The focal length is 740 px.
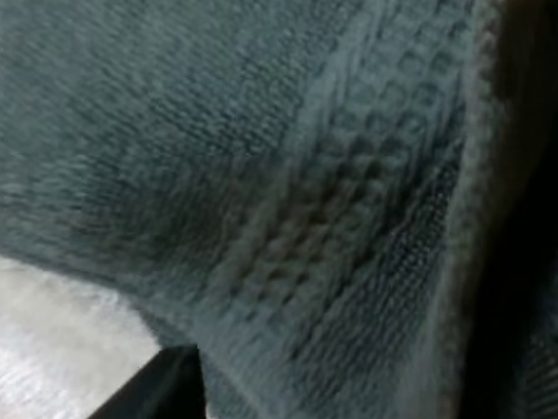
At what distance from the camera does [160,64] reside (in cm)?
16.8

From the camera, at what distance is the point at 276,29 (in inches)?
6.21

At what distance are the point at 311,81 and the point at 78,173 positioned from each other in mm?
65

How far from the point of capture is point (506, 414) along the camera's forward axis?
5.33 inches

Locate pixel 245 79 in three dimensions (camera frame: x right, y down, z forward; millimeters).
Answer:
(-7, -28, 161)

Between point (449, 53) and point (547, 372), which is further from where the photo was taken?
point (449, 53)

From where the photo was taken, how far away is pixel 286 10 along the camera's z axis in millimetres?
157

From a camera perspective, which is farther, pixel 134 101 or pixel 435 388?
pixel 134 101

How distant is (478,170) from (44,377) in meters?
0.138

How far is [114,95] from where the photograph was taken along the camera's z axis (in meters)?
0.176

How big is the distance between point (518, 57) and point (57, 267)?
12.8 cm

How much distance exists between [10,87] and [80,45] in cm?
2.6

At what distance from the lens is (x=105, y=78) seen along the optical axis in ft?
0.578

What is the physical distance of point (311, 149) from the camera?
0.503 ft

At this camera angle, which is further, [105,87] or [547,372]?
[105,87]

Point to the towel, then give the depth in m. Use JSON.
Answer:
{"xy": [326, 236], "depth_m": 0.153}

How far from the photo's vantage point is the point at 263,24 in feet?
0.521

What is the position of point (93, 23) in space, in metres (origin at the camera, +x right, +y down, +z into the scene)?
(-0.042, -0.043, 0.175)
